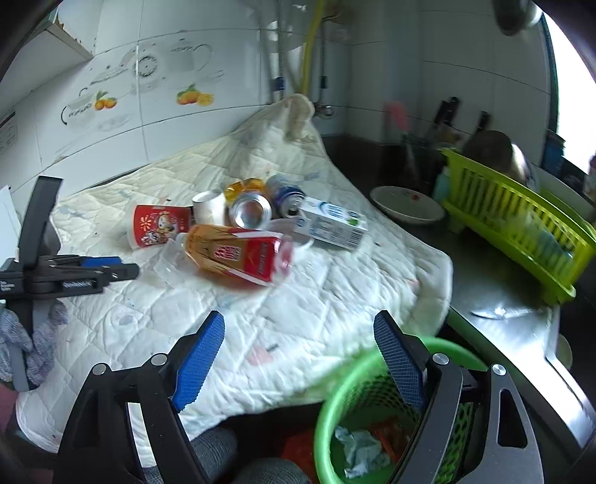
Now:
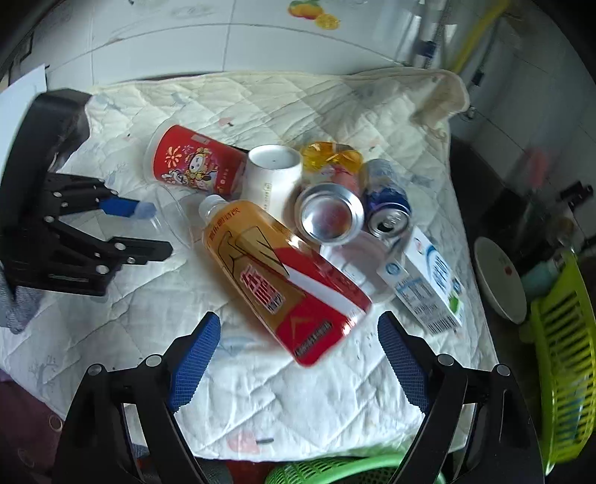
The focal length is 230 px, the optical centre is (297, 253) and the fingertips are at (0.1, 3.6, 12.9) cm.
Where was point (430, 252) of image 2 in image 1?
[322, 204]
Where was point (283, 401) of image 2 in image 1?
[271, 318]
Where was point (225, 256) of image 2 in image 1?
[201, 250]
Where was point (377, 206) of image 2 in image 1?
[280, 200]
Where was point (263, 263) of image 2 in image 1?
[222, 239]
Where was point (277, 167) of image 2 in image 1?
[210, 198]
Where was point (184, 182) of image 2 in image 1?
[157, 239]
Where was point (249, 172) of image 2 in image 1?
[196, 209]
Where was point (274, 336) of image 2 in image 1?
[245, 275]
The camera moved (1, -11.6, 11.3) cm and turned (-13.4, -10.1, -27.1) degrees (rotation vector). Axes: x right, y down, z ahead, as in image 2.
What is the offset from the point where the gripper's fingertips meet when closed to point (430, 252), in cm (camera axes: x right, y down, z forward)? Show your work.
Match in image 1: (322, 204)
Lens distortion: significant, but it mostly cancels in the depth
With the camera's turn undone = (322, 204) rotated by (13.4, 10.1, 27.1) degrees = (402, 172)
Disparity in y = 172 − 252 = -80 px
Pixels from centre = 172 − 253 = -81 px
Depth = (focal length × move down − pixels from centre × move ahead) ÷ disparity = (230 × (-11.6) − (-81) × 11.3) ÷ (-80) = (-2668 − (-915.3)) ÷ (-80) = -1752.7 ÷ (-80) = 21.9 cm
Right of the camera ≈ 14.4 cm
Down from the camera ≈ -0.1 cm
Offset = (right, down, depth) − fingertips = (14.4, -0.1, 21.9) − (0.1, 3.6, 12.9) = (14.3, -3.7, 9.0) cm
Between the fingers? no
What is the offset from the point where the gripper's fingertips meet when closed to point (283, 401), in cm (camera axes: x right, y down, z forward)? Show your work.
Match in image 1: (271, 318)
Lens distortion: too large to triangulate
Depth by eye ≈ 15.9 cm
Right of the camera ≈ -1.1 cm
Down from the camera ≈ 12.0 cm
Offset = (right, down, depth) − fingertips = (-1.1, 12.0, 15.9) − (0.1, 3.6, 12.9) = (-1.2, 8.4, 3.0) cm
Between the fingers? no
